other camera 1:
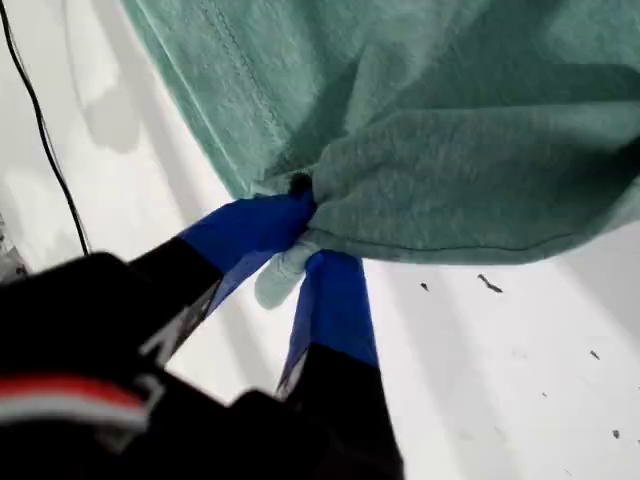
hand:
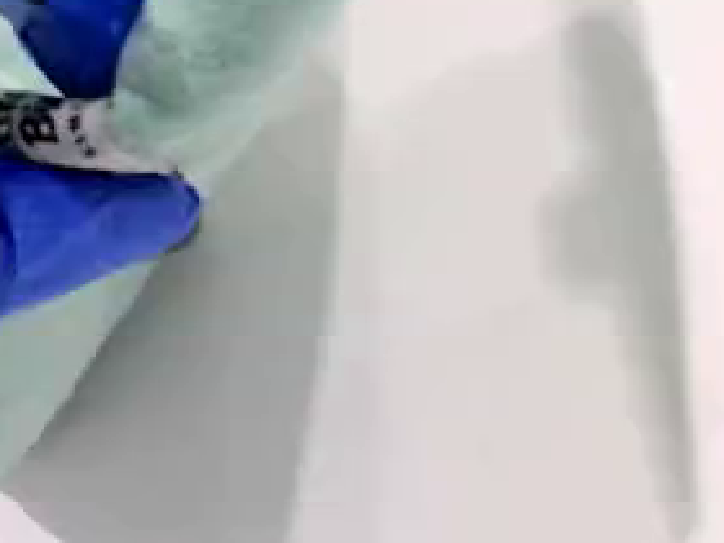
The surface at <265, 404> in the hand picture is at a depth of 8 inches.
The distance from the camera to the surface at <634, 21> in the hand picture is 8 inches.
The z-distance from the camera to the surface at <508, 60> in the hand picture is 8 inches.
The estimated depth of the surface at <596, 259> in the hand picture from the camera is 7 inches.
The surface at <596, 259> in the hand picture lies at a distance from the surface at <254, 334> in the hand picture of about 3 inches.
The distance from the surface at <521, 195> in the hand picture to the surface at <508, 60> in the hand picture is 1 inch.
